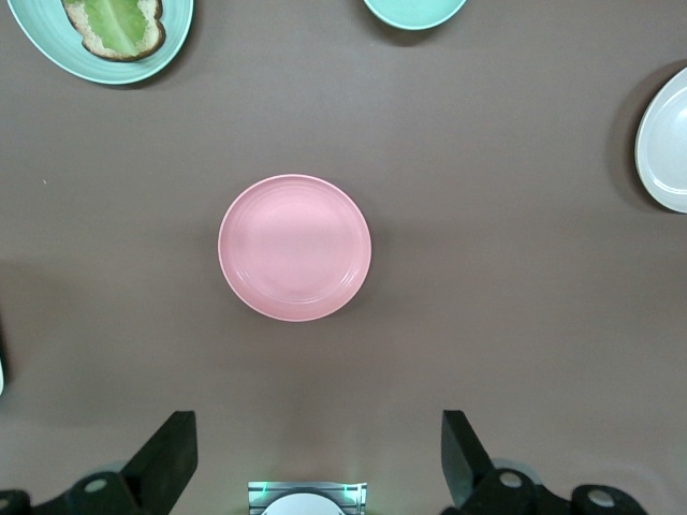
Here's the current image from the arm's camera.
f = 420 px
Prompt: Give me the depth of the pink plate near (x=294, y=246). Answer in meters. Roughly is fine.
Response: Its depth is about 0.57 meters.

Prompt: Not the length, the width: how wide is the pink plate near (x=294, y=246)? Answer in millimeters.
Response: About 199 millimeters, judging by the image.

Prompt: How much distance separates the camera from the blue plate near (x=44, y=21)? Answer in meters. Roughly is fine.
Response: That's 0.47 meters.

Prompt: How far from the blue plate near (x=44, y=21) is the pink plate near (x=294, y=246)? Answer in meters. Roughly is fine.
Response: About 0.38 meters, straight-line.

